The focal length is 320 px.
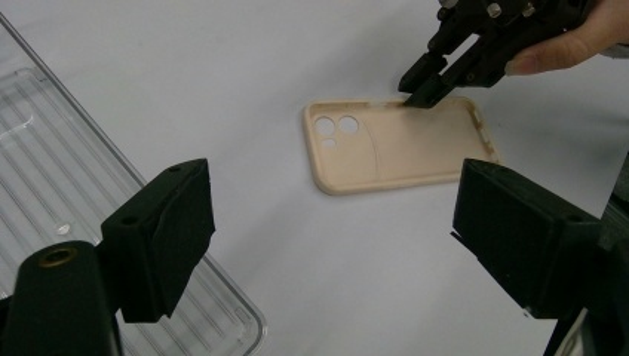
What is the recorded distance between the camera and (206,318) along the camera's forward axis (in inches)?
7.55

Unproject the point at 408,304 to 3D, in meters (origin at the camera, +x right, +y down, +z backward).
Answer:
(0.065, 0.088, -0.222)

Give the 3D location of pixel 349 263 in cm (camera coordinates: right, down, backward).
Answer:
(2.5, 6.0, -22.5)

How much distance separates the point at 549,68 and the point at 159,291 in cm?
24.0

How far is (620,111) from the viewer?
14.26 inches

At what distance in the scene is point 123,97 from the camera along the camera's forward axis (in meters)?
0.240

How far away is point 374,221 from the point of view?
0.795 ft

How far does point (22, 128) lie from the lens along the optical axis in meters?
0.214

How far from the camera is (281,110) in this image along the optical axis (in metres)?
0.265

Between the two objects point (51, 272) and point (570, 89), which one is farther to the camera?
point (570, 89)

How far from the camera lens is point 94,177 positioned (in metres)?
0.211

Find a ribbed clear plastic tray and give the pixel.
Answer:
(52, 178)

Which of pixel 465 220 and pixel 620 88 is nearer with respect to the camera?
pixel 465 220

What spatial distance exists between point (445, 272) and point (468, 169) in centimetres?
16.9

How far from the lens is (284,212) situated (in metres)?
0.230

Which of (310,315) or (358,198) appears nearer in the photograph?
(310,315)

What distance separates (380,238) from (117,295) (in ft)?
0.634

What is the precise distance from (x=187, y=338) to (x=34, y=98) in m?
0.197
